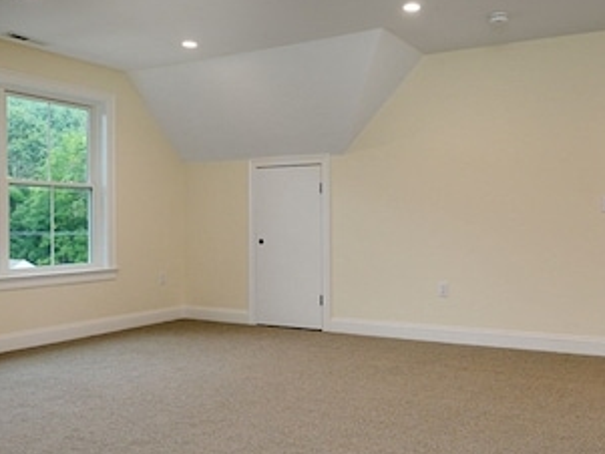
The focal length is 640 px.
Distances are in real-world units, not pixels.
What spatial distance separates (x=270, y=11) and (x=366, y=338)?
2782mm

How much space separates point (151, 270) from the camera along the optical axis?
639cm

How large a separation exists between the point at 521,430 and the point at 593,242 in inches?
79.8

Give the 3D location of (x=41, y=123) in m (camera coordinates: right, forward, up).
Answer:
(-2.16, 5.56, 0.88)

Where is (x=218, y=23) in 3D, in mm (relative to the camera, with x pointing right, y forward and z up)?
(-571, 4433, 1418)

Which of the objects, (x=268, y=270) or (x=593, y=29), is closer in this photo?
(x=593, y=29)

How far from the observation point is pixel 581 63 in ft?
14.7

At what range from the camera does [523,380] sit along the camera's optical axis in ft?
12.7

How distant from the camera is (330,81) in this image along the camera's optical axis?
502 cm

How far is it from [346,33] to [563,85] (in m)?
1.67

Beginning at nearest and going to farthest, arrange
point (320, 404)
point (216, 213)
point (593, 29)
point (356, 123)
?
point (320, 404) < point (593, 29) < point (356, 123) < point (216, 213)

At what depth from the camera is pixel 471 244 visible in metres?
5.01

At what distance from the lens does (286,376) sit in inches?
165

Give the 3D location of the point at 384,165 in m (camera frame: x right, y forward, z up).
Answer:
(0.73, 5.46, 0.53)

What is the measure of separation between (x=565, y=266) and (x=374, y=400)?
1964mm

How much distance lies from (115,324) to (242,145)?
1.98 meters

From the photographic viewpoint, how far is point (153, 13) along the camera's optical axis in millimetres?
4248

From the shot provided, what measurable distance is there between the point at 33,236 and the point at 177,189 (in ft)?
5.07

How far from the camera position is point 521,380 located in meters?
3.89

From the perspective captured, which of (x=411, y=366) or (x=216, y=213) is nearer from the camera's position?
(x=411, y=366)

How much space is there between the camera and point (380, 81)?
5070mm

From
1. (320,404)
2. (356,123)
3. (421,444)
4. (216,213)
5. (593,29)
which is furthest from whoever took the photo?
(216,213)

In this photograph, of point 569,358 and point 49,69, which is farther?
point 49,69
